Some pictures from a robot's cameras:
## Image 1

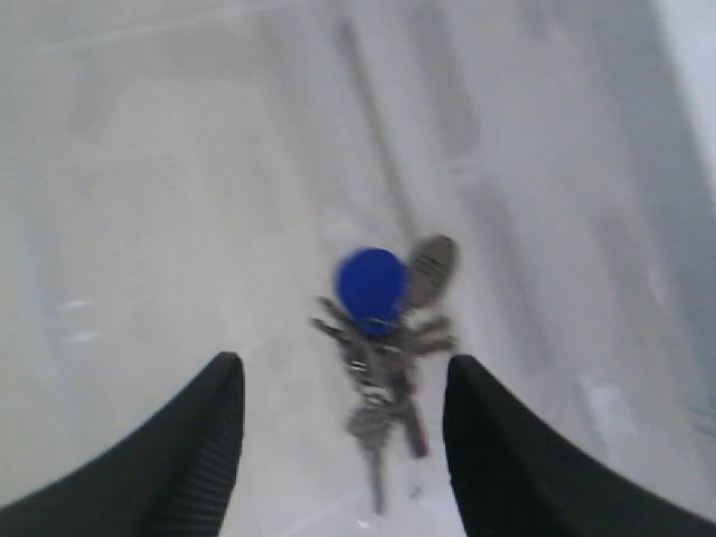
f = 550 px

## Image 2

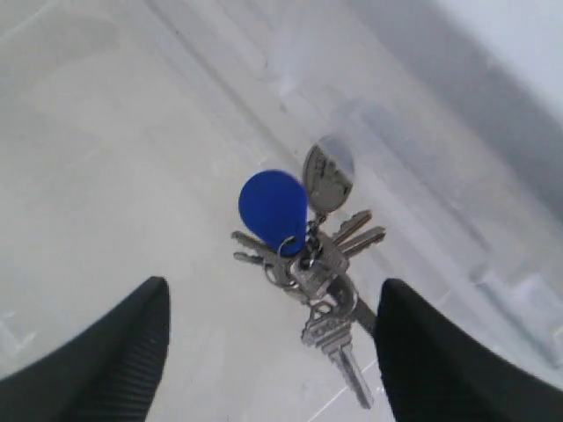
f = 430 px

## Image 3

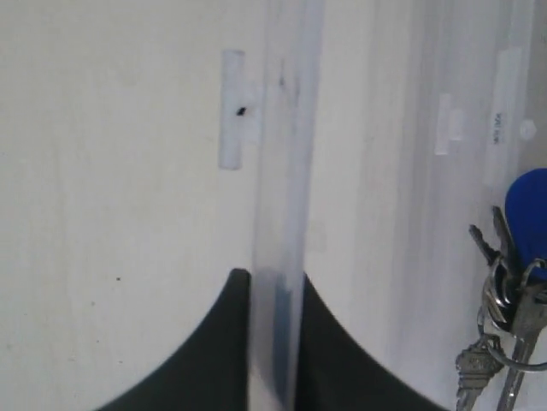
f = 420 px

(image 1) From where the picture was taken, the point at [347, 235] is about 328 millimetres away.
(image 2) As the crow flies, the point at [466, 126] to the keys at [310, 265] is 166 millimetres.
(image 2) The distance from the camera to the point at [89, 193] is 267 millimetres.
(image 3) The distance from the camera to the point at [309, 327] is 85 millimetres.
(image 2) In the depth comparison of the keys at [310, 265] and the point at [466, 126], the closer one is the keys at [310, 265].
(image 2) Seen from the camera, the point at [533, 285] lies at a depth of 280 millimetres.
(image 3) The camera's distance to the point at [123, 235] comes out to 211 millimetres.
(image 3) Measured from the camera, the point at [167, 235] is 218 millimetres away.
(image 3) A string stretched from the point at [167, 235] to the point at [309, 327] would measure 146 millimetres.
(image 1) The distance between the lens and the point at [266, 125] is 324 millimetres.
